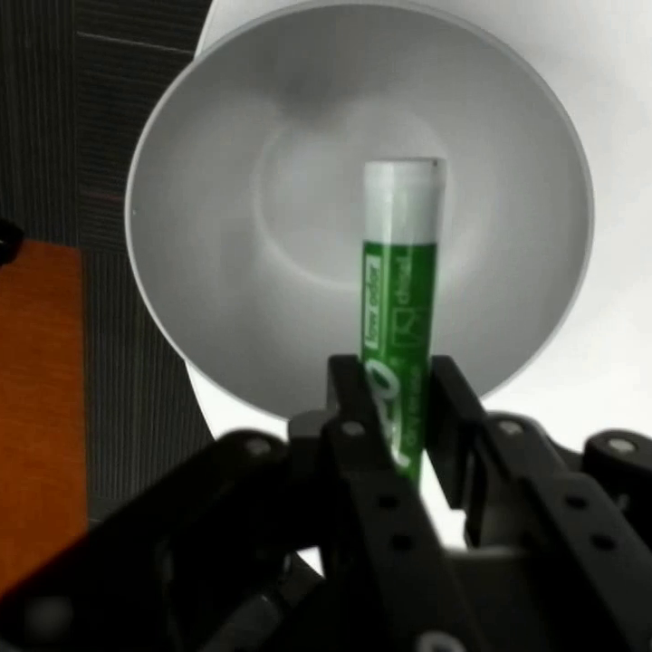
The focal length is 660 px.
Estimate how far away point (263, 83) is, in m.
0.273
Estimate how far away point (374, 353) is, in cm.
16.2
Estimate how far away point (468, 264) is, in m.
0.311
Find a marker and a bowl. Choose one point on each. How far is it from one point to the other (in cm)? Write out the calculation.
Marker: at (398, 299), depth ≈ 15.8 cm
Bowl: at (200, 244), depth ≈ 31.5 cm
Gap across the image ≈ 7.1 cm
Depth gap = 31.5 − 15.8 = 15.7 cm
Distance = √(gap across the image² + depth gap²) = √(7.1² + 15.7²) = 17.2 cm
